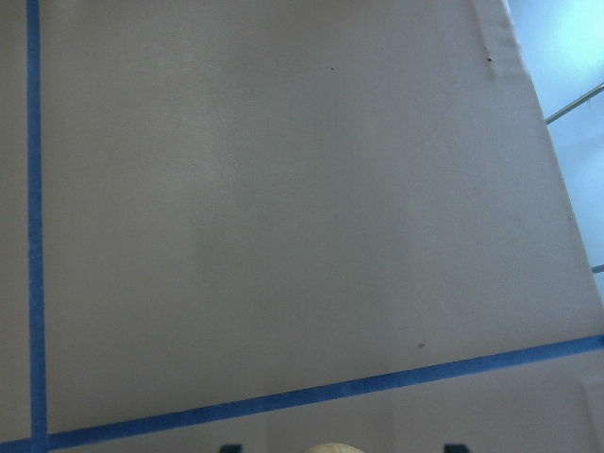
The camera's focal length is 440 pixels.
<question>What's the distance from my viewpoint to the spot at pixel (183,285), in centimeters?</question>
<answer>about 31.0 centimeters</answer>
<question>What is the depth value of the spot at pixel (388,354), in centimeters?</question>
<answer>about 30.8 centimeters</answer>
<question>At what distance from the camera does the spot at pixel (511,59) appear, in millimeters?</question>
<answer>about 372 millimeters</answer>
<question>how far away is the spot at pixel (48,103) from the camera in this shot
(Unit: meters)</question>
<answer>about 0.336 meters</answer>
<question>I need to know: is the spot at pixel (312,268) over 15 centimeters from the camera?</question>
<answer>yes</answer>
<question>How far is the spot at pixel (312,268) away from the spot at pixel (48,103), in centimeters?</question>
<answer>about 24.0 centimeters</answer>
